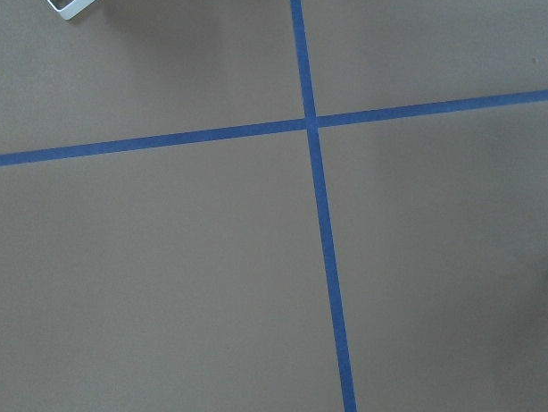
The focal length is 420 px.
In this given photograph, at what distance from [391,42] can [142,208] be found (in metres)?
0.26

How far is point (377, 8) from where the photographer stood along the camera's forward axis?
1.218 ft

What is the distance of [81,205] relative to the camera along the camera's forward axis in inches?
14.08

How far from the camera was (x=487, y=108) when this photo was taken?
36.4 centimetres

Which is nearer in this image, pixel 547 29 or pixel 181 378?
pixel 181 378

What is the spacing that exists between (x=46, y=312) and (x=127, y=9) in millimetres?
273

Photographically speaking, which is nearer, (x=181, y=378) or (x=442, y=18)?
(x=181, y=378)

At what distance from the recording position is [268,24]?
0.37m

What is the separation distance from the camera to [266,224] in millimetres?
357

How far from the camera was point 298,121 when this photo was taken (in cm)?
36.3

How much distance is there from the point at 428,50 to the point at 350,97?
83mm

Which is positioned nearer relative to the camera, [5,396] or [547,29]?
[5,396]

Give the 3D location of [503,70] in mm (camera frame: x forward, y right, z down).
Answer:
(367, 204, -121)

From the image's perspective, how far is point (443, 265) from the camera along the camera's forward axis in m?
0.35

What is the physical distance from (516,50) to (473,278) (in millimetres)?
206

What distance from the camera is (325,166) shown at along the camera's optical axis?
14.19 inches

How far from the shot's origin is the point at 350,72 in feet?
1.20

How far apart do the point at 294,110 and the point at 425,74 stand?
0.12 meters

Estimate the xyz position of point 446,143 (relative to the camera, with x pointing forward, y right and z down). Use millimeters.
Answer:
(362, 151, -55)

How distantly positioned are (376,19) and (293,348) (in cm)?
29.6

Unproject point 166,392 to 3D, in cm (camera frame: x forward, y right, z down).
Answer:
(34.6, -9.0, 15.6)
